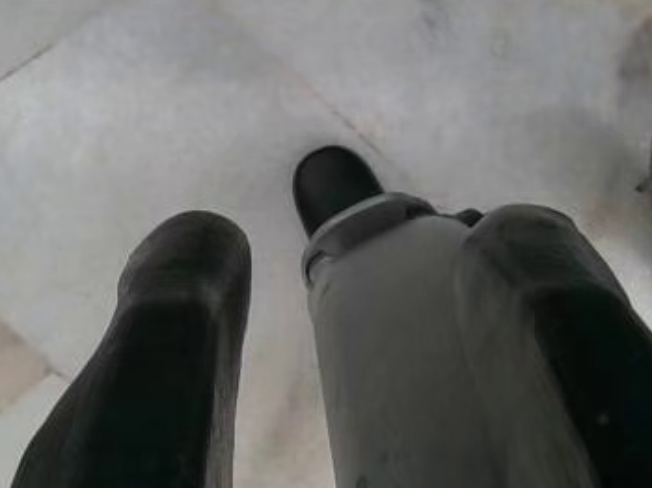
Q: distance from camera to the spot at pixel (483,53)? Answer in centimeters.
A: 59.2 cm
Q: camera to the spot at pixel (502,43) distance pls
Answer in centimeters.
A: 59.2 cm
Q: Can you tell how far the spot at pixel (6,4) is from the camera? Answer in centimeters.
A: 56.9 cm
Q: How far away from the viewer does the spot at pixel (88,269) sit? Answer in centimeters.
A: 60.5 cm
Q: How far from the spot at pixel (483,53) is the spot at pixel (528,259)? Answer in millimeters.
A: 537 mm
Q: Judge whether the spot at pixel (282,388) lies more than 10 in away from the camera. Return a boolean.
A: True
